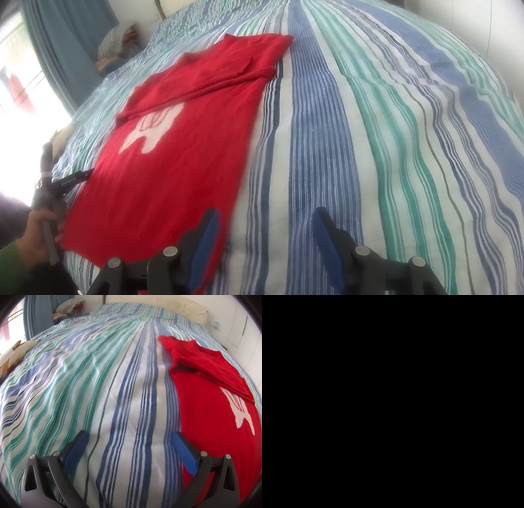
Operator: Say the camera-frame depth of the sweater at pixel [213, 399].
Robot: 120 mm
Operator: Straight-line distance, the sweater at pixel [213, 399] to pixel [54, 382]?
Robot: 244 mm
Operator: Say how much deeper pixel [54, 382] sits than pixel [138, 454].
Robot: 41 mm
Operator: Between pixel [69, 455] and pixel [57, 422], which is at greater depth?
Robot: pixel [57, 422]
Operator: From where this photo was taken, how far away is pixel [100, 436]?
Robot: 82 mm
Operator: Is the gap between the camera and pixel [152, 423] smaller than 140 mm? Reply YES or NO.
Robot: YES
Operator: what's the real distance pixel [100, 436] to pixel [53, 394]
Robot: 87 mm
